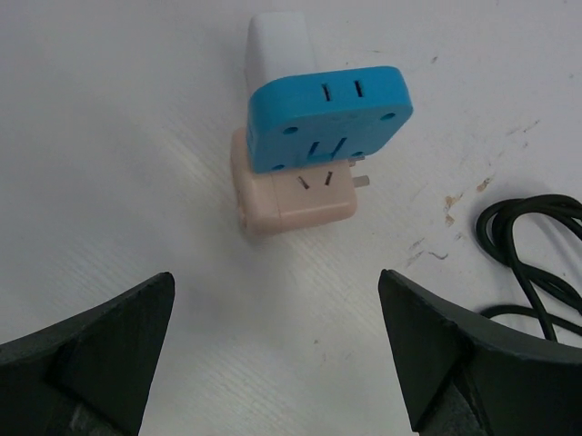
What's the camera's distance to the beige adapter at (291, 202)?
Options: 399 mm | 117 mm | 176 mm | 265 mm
176 mm

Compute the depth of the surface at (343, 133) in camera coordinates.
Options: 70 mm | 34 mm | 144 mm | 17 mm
144 mm

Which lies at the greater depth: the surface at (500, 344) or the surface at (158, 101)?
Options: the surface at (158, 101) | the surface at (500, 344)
the surface at (158, 101)

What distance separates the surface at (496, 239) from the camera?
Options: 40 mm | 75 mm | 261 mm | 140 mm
261 mm

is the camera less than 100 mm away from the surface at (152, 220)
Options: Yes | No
No

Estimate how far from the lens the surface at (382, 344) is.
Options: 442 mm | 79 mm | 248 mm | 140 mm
248 mm

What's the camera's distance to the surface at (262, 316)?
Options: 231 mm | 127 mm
231 mm

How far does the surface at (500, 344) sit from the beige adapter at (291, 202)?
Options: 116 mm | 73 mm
116 mm

